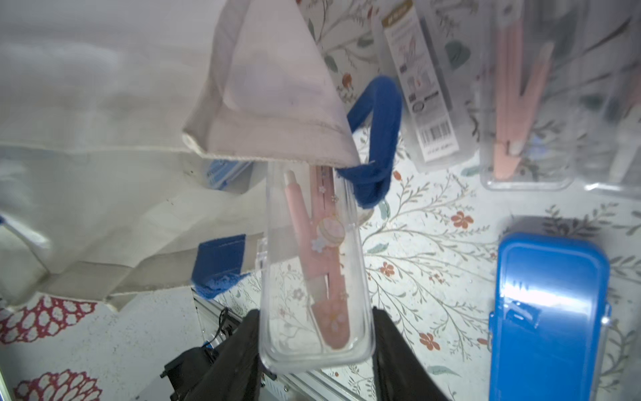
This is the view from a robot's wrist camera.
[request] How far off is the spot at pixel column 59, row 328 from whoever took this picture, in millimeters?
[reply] Roughly 508 millimeters.
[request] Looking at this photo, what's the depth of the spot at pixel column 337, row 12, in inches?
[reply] Roughly 8.6 inches.
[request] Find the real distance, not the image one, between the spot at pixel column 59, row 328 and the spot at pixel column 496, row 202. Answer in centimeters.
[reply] Roughly 84.2 centimeters.
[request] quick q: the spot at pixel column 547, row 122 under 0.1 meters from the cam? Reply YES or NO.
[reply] NO.
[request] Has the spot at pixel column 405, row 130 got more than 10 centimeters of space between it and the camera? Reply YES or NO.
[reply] YES.
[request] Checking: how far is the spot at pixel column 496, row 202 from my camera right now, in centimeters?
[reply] Roughly 16.7 centimeters.
